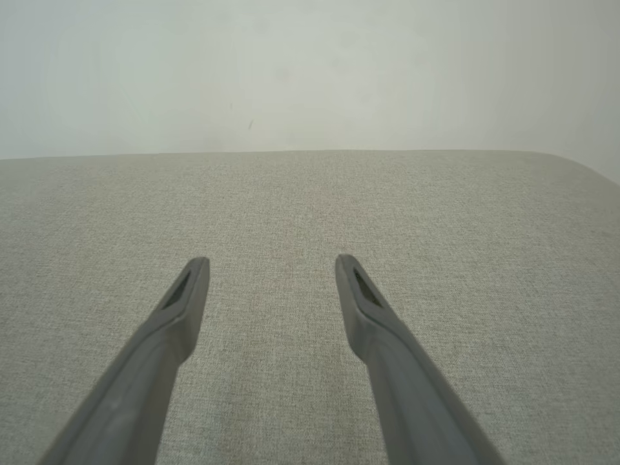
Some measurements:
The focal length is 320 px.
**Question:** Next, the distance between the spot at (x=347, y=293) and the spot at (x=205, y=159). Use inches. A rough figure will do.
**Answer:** They're about 15 in apart.

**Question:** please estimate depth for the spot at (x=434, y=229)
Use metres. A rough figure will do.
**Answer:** Estimated at 0.27 m.

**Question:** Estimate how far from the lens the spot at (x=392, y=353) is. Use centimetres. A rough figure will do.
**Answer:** 7 cm or so.

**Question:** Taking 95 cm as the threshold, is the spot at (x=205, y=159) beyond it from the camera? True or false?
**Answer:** False

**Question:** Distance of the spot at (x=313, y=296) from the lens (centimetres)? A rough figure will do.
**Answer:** 21 cm.

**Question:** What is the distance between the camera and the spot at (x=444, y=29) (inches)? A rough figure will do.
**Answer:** About 21 in.

